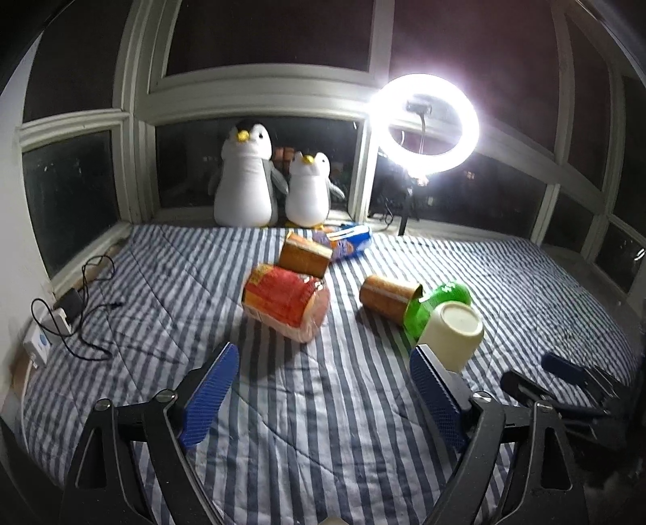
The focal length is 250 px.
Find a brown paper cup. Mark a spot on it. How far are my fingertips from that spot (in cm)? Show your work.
Where the fingertips would meet: pixel (324, 339), depth ≈ 13.1 cm
Brown paper cup: pixel (386, 296), depth ≈ 36.7 cm
Forward = object depth − fingertip depth = 36.7 − 13.1 = 23.6 cm
Right of the fingertips ≈ 9.4 cm
Down from the fingertips ≈ -0.3 cm
Distance = √(forward² + right² + down²) = √(23.6² + 9.4² + (-0.3)²) = 25.4 cm
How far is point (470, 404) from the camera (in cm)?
6.8
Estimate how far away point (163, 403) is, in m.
0.06
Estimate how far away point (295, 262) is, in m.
0.45
